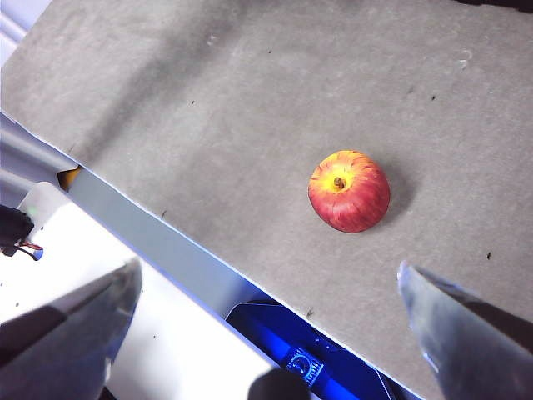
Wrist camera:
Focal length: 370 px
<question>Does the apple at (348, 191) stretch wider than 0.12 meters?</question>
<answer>Nope</answer>
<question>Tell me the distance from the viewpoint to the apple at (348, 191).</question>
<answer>316 millimeters</answer>
